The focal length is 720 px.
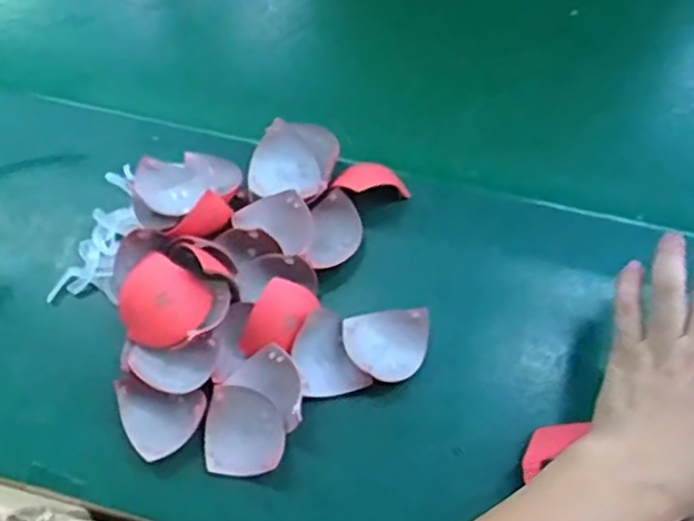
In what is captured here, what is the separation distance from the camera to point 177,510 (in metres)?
0.478

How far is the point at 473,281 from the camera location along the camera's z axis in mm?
540

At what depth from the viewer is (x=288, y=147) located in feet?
1.821

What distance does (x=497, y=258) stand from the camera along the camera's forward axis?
1.802ft

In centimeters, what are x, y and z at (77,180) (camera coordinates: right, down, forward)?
(-22.0, -6.5, 58.6)

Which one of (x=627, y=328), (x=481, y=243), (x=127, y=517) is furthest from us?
(x=481, y=243)

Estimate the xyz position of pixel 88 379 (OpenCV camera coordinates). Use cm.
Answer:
(-18.4, 8.4, 51.1)

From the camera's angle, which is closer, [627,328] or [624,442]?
[624,442]

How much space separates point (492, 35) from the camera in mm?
851

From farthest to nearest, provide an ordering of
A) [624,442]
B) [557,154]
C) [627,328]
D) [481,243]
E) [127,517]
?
[557,154] → [481,243] → [127,517] → [627,328] → [624,442]

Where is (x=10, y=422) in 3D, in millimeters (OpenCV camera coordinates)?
(-236, 113, 502)

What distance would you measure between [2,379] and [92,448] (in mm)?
89

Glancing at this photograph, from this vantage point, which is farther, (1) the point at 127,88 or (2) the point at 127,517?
(1) the point at 127,88

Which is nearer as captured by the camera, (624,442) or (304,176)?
(624,442)

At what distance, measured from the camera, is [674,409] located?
1.287 ft

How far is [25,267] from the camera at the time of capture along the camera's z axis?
550mm

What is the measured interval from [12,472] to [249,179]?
10.38 inches

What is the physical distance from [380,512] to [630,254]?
0.836ft

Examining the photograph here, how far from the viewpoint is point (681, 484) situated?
1.218 ft

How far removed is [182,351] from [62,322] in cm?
10.3

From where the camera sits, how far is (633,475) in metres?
0.376

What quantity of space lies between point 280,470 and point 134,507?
3.98 inches

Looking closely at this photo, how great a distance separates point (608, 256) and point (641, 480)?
0.197 metres
